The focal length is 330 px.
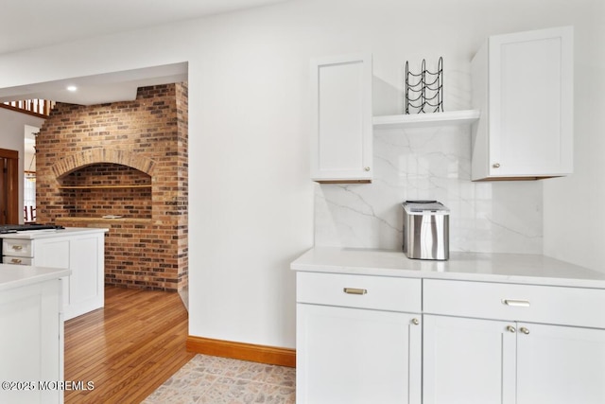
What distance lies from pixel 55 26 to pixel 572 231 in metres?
4.15

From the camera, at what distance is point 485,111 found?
1.83m

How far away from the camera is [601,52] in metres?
1.92

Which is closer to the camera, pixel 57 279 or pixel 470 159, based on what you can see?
pixel 57 279

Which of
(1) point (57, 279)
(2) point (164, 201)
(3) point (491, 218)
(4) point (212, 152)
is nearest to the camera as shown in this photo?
(1) point (57, 279)

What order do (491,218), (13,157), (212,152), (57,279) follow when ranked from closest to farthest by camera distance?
(57,279)
(491,218)
(212,152)
(13,157)

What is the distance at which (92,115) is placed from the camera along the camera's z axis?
16.5 ft

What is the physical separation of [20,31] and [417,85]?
11.1 ft

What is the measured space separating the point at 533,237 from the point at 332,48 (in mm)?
1820

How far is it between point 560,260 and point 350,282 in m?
1.25

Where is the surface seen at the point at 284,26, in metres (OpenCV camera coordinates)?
(-0.14, -1.30, 2.44)

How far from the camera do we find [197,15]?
2594mm

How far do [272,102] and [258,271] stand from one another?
127 cm

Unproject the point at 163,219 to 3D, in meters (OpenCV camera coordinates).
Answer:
(-1.97, 0.24, 4.64)

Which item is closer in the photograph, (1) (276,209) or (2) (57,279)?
(2) (57,279)

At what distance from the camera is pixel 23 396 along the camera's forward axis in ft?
4.51

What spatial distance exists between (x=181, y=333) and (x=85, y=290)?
1.36 m

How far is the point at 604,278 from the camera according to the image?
1.42 meters

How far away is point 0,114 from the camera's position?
567cm

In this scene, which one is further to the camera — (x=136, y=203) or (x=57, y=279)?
(x=136, y=203)

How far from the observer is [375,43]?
227 centimetres

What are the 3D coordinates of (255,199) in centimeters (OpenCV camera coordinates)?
(-36, -2, 249)

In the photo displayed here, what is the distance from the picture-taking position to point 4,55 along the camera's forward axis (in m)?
3.28
